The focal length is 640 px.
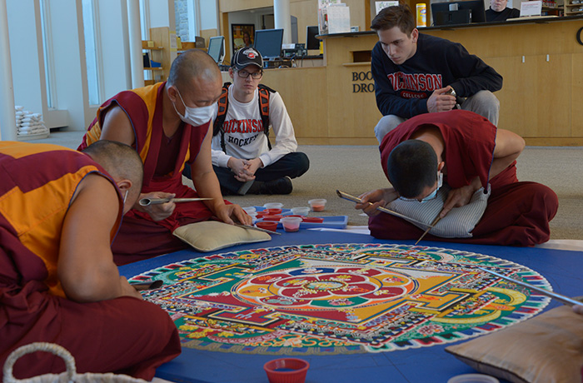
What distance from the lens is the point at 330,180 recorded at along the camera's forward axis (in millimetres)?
4961

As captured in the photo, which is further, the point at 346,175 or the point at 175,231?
the point at 346,175

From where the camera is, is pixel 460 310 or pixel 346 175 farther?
pixel 346 175

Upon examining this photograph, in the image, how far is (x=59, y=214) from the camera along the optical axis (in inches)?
55.8

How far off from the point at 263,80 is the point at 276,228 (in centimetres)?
502

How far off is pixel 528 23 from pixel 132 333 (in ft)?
19.7

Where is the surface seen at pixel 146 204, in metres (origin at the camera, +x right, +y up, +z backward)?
(-0.55, -0.05, -2.43)

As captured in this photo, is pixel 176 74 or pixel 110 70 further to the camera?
pixel 110 70

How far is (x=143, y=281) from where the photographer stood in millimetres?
2346

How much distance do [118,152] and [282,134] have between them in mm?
2663

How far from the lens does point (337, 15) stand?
7.21m

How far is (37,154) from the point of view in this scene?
1454mm

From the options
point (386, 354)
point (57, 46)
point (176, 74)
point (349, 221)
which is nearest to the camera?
point (386, 354)

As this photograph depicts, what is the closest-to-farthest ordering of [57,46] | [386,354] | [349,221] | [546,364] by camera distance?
[546,364]
[386,354]
[349,221]
[57,46]

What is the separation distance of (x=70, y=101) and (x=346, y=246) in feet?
32.2

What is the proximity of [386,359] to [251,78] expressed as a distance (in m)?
2.67

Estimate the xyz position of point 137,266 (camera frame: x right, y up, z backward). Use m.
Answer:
(-0.63, -0.30, -2.61)

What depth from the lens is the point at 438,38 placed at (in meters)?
3.88

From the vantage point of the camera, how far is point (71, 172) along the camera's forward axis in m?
1.43

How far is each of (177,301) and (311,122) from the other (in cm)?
571

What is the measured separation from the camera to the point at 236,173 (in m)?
4.09

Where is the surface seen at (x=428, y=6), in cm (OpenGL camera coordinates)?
(227, 308, -1060)

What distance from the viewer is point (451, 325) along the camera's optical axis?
1756 millimetres
